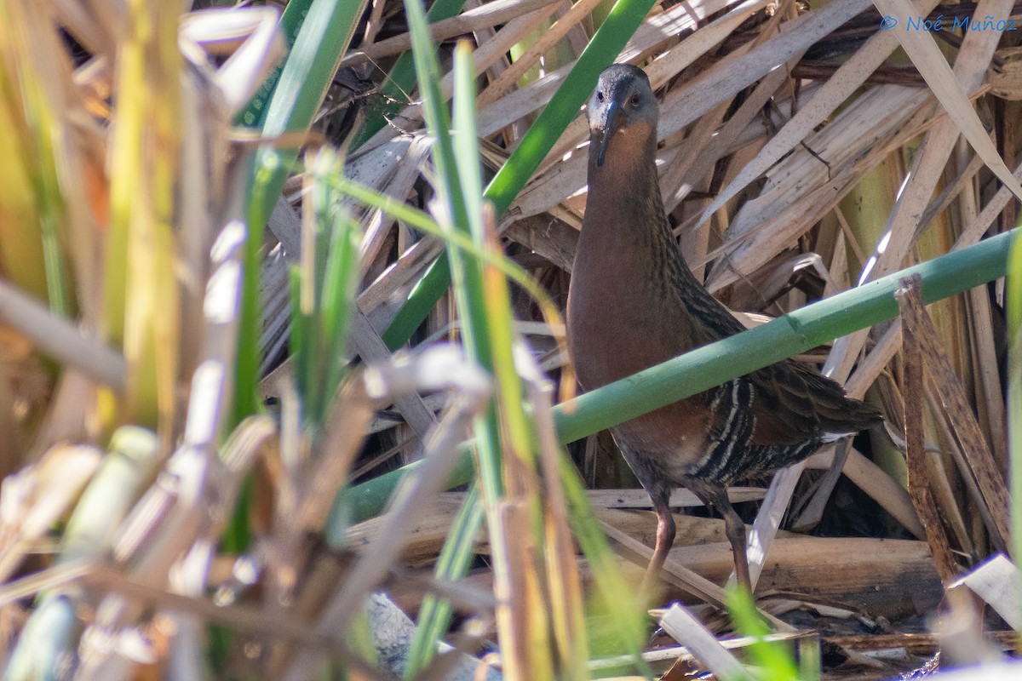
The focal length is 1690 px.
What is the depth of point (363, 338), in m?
0.683
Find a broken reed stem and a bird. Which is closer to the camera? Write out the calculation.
Broken reed stem: at (915, 431), depth ≈ 57.0 cm
Bird: at (674, 322), depth ≈ 68.6 cm
Depths: 57.0 < 68.6
Closer: broken reed stem
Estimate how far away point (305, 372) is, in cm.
39.1
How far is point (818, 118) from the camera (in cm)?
76.3
